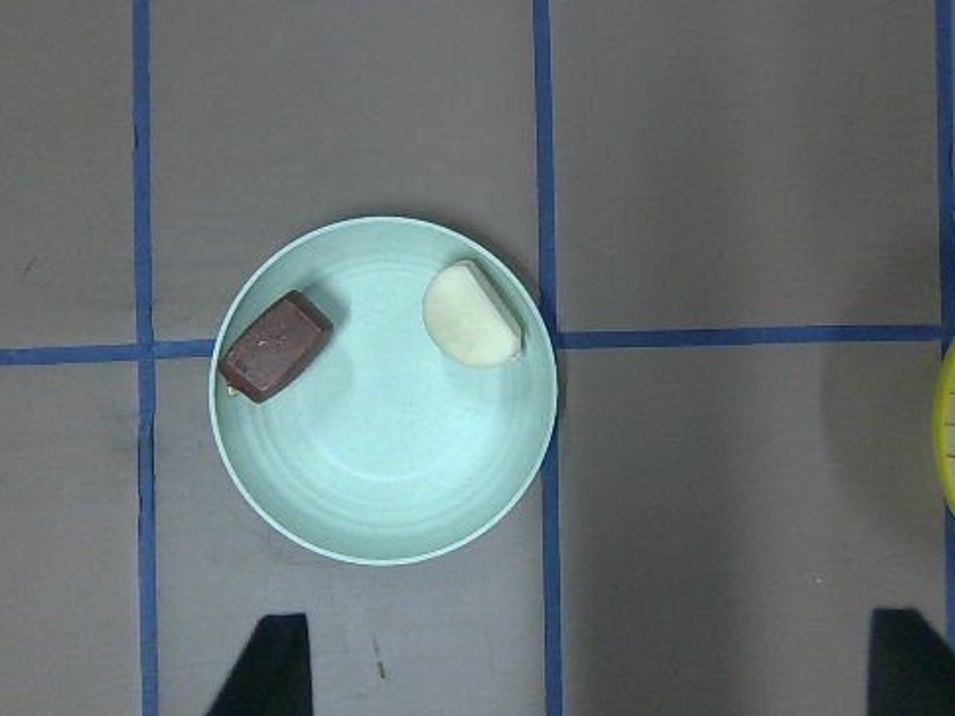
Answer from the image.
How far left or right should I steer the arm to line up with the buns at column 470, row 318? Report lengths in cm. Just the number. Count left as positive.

4

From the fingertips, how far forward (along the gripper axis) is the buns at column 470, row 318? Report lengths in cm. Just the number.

35

